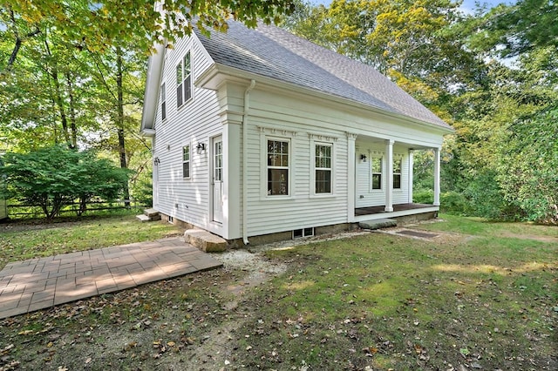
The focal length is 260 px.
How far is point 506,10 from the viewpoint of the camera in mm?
4949

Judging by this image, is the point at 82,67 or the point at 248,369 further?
the point at 82,67

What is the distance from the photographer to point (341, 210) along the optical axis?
8.15 m

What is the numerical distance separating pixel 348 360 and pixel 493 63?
23.8 metres

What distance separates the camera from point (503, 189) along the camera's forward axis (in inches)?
409

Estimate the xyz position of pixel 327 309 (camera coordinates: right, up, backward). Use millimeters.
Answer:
(605, -1554, -3207)

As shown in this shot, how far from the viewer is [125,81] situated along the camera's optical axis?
1738 cm

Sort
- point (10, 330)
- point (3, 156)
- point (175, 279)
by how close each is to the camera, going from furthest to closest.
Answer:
point (3, 156) → point (175, 279) → point (10, 330)

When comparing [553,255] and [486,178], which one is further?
[486,178]

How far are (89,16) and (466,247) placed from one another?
29.4 ft

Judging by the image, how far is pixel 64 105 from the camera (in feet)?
47.6

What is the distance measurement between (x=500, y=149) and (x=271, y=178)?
344 inches

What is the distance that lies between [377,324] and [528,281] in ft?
10.7

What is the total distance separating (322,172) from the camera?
7.71m

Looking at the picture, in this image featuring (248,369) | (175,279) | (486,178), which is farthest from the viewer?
(486,178)

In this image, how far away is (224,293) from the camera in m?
3.70

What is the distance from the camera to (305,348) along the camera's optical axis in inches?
96.8

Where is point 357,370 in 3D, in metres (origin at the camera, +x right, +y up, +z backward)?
(0.66, -1.57, -2.17)

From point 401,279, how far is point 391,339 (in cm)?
187

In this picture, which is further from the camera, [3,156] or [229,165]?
[3,156]

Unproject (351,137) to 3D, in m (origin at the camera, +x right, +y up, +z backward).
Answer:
(2.35, 1.56, -8.29)

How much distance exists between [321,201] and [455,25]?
5243 millimetres

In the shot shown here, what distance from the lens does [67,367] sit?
7.23ft
